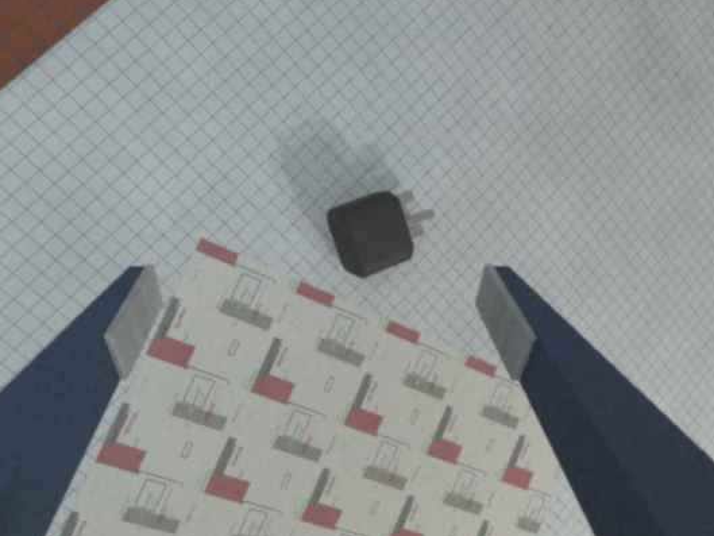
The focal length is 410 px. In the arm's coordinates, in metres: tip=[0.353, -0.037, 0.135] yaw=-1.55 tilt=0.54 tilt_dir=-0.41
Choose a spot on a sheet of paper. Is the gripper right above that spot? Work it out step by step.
Sheet of paper: pixel (309, 434)
Spot straight below the gripper: (262, 242)
Gap right in the picture ≈ 0.027 m
Gap up in the picture ≈ -0.118 m
Picture right, in the arm's axes = (cos(yaw), sin(yaw)) = (cos(-1.55), sin(-1.55)) = (0.021, -1.000)
Picture up, in the arm's axes = (-sin(yaw), cos(yaw)) = (1.000, 0.021)
Move = gap right * picture right + gap up * picture up = 0.027 * (0.021, -1.000) + (-0.118) * (1.000, 0.021) = (-0.117, -0.029) m
Target = tip + move = (0.353, -0.037) + (-0.117, -0.029) = (0.236, -0.066) m
Distance to move = sqrt((-0.117)^2 + (-0.029)^2) = 0.121 m
Lined up (within 0.02 m)? 0.121 >= 0.02, so no
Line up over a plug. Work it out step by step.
Plug: pixel (375, 231)
Spot straight below the gripper: (262, 242)
Gap right in the picture ≈ 0.055 m
Gap up in the picture ≈ 0.007 m
Picture right, in the arm's axes = (cos(yaw), sin(yaw)) = (cos(-1.55), sin(-1.55)) = (0.021, -1.000)
Picture up, in the arm's axes = (-sin(yaw), cos(yaw)) = (1.000, 0.021)
Move = gap right * picture right + gap up * picture up = 0.055 * (0.021, -1.000) + 0.007 * (1.000, 0.021) = (0.008, -0.055) m
Target = tip + move = (0.353, -0.037) + (0.008, -0.055) = (0.361, -0.092) m
Distance to move = sqrt(0.008^2 + (-0.055)^2) = 0.056 m
Lined up to begin with (within 0.02 m)? 0.056 >= 0.02, so no
